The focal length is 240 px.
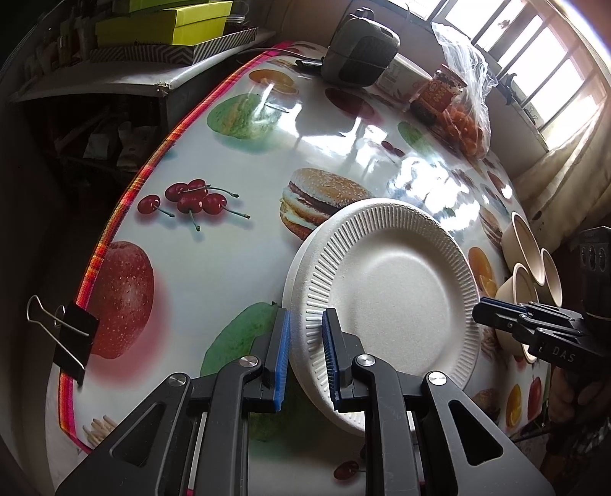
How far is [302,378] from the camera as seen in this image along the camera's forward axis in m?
0.115

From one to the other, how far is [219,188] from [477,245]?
0.317m

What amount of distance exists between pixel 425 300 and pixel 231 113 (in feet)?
0.840

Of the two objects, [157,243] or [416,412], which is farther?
[157,243]

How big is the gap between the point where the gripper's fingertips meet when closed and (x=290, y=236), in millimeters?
65

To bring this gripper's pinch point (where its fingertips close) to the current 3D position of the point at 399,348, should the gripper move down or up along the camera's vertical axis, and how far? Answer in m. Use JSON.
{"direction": "down", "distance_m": 0.030}

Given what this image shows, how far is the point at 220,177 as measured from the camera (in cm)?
17.2

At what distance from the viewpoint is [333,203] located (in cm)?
19.8

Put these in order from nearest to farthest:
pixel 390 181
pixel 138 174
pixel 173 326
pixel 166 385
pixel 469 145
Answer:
pixel 166 385
pixel 173 326
pixel 138 174
pixel 390 181
pixel 469 145

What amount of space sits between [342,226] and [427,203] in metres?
0.164

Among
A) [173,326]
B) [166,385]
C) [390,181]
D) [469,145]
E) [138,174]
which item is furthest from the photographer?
[469,145]

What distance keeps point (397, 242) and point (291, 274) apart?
0.089 m

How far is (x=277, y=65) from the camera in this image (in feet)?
0.939

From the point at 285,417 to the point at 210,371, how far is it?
0.054 m

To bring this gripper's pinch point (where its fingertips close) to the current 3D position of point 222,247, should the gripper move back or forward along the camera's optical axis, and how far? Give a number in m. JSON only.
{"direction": "forward", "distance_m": 0.021}

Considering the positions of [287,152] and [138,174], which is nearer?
[138,174]

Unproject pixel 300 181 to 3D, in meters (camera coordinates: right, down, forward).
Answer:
(-0.003, -0.065, 0.196)

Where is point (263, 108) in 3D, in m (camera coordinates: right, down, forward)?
(-0.045, -0.167, 0.224)

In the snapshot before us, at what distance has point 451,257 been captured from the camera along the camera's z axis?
178mm

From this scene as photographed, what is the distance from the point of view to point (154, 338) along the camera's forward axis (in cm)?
11.5

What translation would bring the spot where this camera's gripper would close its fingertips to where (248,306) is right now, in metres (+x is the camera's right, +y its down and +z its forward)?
(-0.035, -0.003, 0.013)

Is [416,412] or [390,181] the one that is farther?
[390,181]

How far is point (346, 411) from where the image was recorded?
0.067m

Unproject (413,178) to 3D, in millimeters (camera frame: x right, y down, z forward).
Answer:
(136, -97, 258)

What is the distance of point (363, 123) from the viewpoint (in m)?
0.277

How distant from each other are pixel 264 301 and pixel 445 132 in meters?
0.511

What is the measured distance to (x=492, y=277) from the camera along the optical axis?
0.246m
